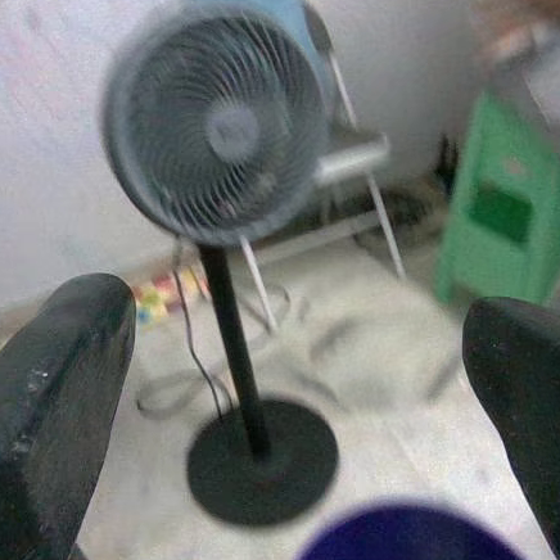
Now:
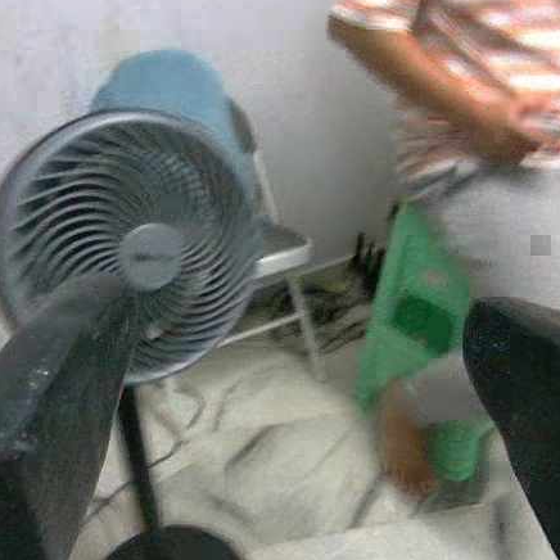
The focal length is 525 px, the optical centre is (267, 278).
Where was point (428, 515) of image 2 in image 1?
hidden
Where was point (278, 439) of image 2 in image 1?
[359, 328]
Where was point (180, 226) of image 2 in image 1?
[258, 108]
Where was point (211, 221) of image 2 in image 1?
[284, 102]
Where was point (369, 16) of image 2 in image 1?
out of view
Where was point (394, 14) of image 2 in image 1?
out of view
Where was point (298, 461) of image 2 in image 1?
[378, 347]
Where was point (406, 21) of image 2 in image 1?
out of view
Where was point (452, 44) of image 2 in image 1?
out of view
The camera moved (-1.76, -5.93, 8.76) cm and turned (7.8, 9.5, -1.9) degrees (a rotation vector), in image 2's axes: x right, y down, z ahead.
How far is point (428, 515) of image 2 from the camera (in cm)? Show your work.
In image 1: hidden, so can't triangulate
Depth by eye ≈ 100.4 cm
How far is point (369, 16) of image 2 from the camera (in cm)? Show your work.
In image 1: out of view, so can't triangulate
Depth by eye ≈ 82.6 cm
